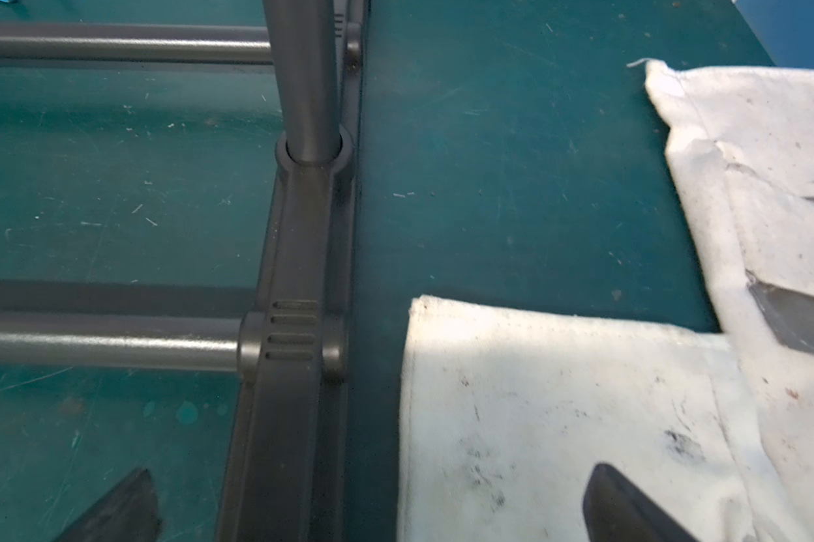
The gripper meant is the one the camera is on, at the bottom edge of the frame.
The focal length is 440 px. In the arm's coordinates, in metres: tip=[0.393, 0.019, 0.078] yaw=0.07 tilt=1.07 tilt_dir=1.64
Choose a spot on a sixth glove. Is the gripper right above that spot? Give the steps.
Sixth glove: pixel (784, 155)
Spot straight below the gripper: (362, 527)
Error right in the picture ≈ 0.219 m
Error up in the picture ≈ 0.157 m
Picture right, in the arm's axes = (cos(yaw), sin(yaw)) = (cos(0.07), sin(0.07)) = (0.998, 0.070)
Picture up, in the arm's axes = (-sin(yaw), cos(yaw)) = (-0.070, 0.998)
Move = error right × picture right + error up × picture up = 0.219 × (0.998, 0.070) + 0.157 × (-0.070, 0.998) = (0.208, 0.172) m
New position = tip + move = (0.393, 0.019) + (0.208, 0.172) = (0.601, 0.191) m
Length of the move = √(0.208² + 0.172²) = 0.270 m
Lined up (within 0.02 m)? 0.270 ≥ 0.02, so no
